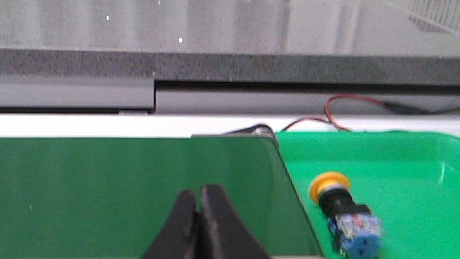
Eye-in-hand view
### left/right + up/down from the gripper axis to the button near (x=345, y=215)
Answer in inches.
right by 5; down by 5

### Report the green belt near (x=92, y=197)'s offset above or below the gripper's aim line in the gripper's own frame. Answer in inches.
down by 4

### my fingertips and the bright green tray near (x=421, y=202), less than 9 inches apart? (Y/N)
N.

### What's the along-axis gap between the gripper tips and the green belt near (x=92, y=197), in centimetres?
17

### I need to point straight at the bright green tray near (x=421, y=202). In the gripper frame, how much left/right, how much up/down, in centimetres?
right by 21; down by 17

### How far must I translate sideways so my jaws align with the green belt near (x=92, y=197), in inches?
left by 3

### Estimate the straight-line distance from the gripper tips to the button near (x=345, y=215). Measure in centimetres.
27

